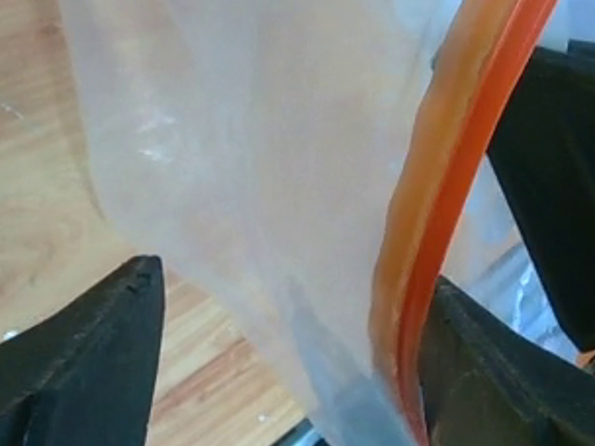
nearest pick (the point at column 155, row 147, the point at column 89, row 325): the point at column 89, row 325
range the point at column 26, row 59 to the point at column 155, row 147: 7.9 cm
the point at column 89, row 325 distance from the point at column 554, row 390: 6.2 cm
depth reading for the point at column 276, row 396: 45.9 cm
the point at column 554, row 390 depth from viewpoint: 9.0 cm
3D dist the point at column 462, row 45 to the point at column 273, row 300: 32.6 cm
